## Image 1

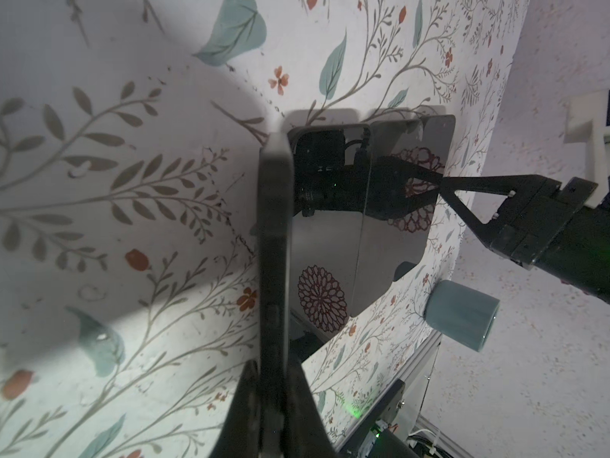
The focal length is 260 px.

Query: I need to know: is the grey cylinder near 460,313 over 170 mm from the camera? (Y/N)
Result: Y
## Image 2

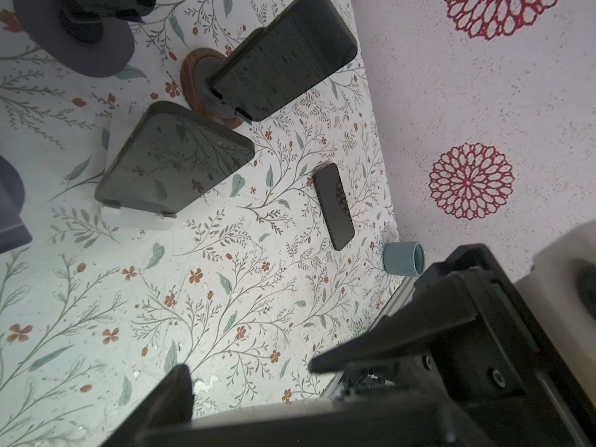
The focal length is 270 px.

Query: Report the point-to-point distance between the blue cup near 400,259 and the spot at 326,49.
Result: The distance is about 485 mm.
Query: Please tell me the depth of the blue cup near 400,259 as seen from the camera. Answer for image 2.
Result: I'd say 619 mm.
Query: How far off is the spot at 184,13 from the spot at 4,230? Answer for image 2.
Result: It comes to 286 mm.
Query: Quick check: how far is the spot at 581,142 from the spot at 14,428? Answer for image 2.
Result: That's roughly 858 mm.
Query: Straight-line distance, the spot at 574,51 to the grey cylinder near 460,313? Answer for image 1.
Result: Roughly 367 mm.
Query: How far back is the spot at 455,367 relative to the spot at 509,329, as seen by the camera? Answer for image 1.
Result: It's 79 mm farther away.
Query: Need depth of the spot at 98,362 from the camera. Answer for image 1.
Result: 88 mm from the camera.
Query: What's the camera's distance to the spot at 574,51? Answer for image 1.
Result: Estimated at 397 mm.
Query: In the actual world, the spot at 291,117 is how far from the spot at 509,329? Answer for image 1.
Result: Approximately 578 mm.
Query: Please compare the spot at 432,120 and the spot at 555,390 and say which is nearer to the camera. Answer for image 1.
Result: Should be the spot at 432,120.
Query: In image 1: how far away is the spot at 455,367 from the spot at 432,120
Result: About 556 mm, straight-line.
